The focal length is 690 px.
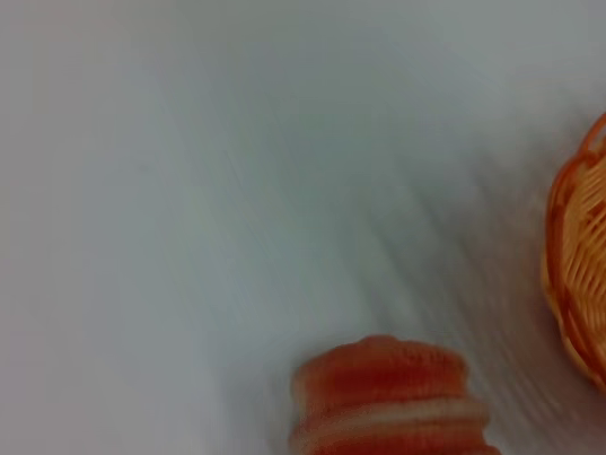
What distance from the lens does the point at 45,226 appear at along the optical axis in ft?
0.71

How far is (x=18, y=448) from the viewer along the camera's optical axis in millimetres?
189

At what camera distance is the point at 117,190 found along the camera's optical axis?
229mm

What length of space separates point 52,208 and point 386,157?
123mm

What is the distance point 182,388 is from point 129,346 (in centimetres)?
2.1

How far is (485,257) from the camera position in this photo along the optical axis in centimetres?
26.0

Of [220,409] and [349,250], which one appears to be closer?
[220,409]

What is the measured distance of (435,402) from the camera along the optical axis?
188 millimetres

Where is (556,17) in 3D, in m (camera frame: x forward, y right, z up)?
(0.327, 0.118, 0.097)

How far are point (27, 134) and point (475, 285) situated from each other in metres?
0.17

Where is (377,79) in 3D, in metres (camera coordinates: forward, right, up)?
(0.281, 0.030, 0.060)

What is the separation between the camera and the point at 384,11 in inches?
11.71

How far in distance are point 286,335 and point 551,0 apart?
0.706 feet

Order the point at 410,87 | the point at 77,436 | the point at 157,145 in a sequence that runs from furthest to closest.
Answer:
the point at 410,87 → the point at 157,145 → the point at 77,436

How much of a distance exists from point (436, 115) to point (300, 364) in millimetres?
121

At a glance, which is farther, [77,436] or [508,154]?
[508,154]

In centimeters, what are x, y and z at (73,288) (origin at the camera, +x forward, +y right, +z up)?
(21.1, -7.0, -1.9)

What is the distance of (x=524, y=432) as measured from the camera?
234 millimetres

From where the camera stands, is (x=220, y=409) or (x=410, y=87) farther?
(x=410, y=87)

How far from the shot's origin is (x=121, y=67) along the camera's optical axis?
0.25 metres

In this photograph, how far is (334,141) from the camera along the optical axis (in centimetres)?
26.2

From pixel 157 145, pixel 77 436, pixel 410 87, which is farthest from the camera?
pixel 410 87

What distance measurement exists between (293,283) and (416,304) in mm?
45
